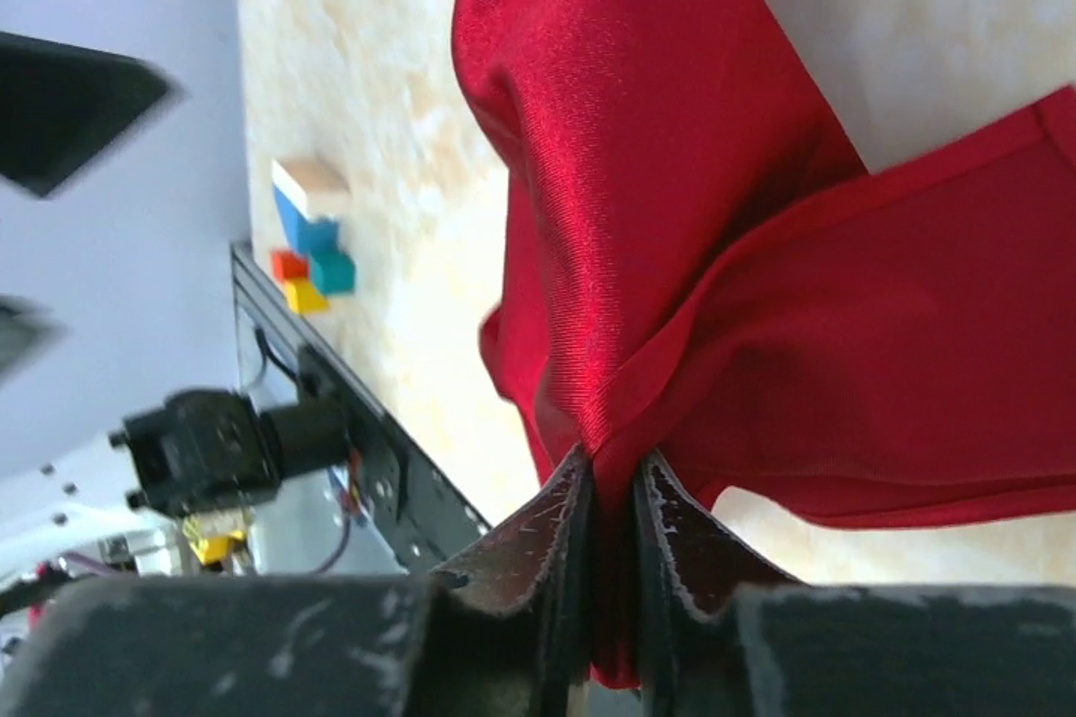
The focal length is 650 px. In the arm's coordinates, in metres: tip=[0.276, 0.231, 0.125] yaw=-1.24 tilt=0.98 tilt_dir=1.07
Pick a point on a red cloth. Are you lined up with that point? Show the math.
Red cloth: at (907, 347)
Where the gripper would land if lowered vertically: (781, 397)
Gap right in the image ~ 0.029 m
Gap up in the image ~ 0.017 m
Image right, in the arm's axes = (cos(yaw), sin(yaw)) = (cos(-1.24), sin(-1.24)) = (0.325, -0.946)
Image up, in the arm's axes = (-sin(yaw), cos(yaw)) = (0.946, 0.325)
Move = gap right * image right + gap up * image up = 0.029 * (0.325, -0.946) + 0.017 * (0.946, 0.325) = (0.026, -0.022) m
Goal = tip + move = (0.276, 0.231) + (0.026, -0.022) = (0.302, 0.209) m
Length of the move = sqrt(0.026**2 + (-0.022)**2) = 0.034 m
Lined up (within 0.02 m)? 0.034 >= 0.02, so no
